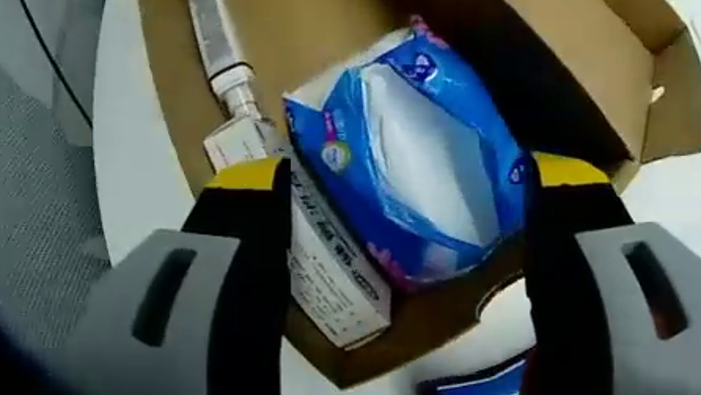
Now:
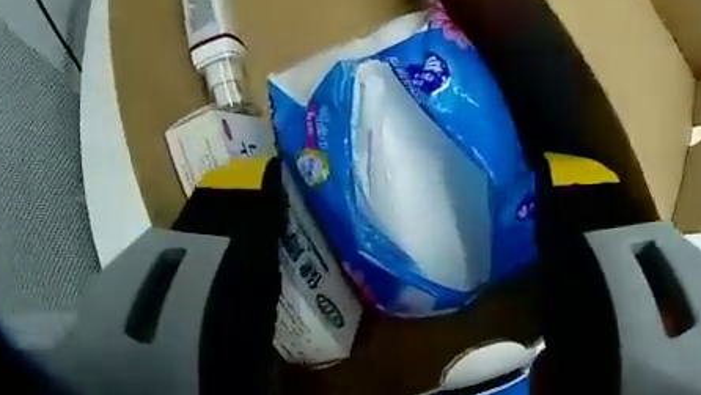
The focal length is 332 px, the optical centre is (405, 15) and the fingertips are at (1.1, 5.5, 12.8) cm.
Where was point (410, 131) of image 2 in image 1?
[412, 112]
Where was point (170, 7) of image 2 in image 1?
[187, 43]
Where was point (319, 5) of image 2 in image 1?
[317, 33]
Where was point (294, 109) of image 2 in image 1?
[311, 114]
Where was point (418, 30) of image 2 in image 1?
[406, 39]
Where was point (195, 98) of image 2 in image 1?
[218, 119]
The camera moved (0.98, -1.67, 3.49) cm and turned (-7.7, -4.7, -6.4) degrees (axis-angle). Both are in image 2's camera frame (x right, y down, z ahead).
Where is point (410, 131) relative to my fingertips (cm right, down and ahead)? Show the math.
In image 1: (412, 112)
Lens distortion: small
Without the rotation = (412, 112) rotated by (7.7, 4.7, 6.4) degrees = (431, 67)
Shift in y = 67 - 131 = -64 px
Pixels from centre = 67 - 15 = 52 px
Depth = (focal length × move down - pixels from centre × move ahead) / shift = (332 × (-1.67) - 52 × 3.49) / (-64) = (-554.44 - 181.48) / (-64) = -735.92 / (-64) = 11.5 cm
Right of the camera ≈ 0.2 cm
Down from the camera ≈ 4.2 cm
Offset = (right, down, depth) - fingertips = (0.2, 4.2, 11.5) - (1.1, 5.5, 12.8) = (-0.9, -1.3, -1.3) cm
Between the fingers? maybe
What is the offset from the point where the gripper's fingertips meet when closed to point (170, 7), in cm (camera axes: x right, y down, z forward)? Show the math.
In image 1: (187, 43)
Lens distortion: too large to triangulate
Depth by eye ≈ 15.8 cm
Right of the camera ≈ -13.7 cm
Down from the camera ≈ -0.5 cm
Offset = (right, down, depth) - fingertips = (-13.7, -0.5, 15.8) - (1.1, 5.5, 12.8) = (-14.8, -6.0, 3.0) cm
Between the fingers? no
